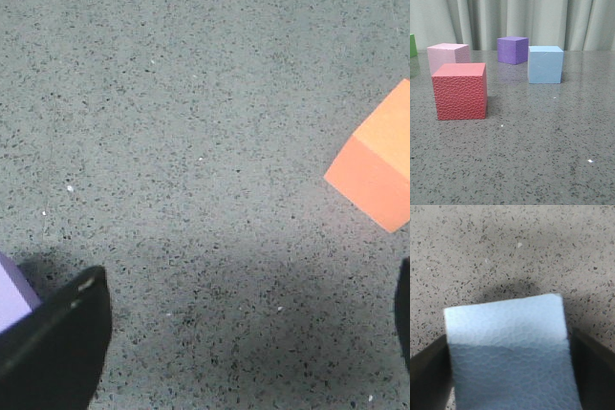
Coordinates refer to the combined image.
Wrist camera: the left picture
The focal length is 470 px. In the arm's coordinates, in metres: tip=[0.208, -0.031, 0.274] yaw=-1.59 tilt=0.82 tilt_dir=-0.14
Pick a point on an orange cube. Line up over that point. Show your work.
Orange cube: pixel (403, 154)
Spot straight below the gripper: (225, 357)
Error right in the picture ≈ 0.100 m
Error up in the picture ≈ 0.105 m
Picture right, in the arm's axes = (cos(yaw), sin(yaw)) = (cos(-1.59), sin(-1.59)) = (-0.019, -1.000)
Picture up, in the arm's axes = (-sin(yaw), cos(yaw)) = (1.000, -0.019)
Move = error right × picture right + error up × picture up = 0.100 × (-0.019, -1.000) + 0.105 × (1.000, -0.019) = (0.103, -0.102) m
Target = tip + move = (0.208, -0.031) + (0.103, -0.102) = (0.311, -0.133) m
Distance to move = √(0.103² + (-0.102)²) = 0.145 m
Already lined up (within 0.02 m)? 0.145 ≥ 0.02, so no
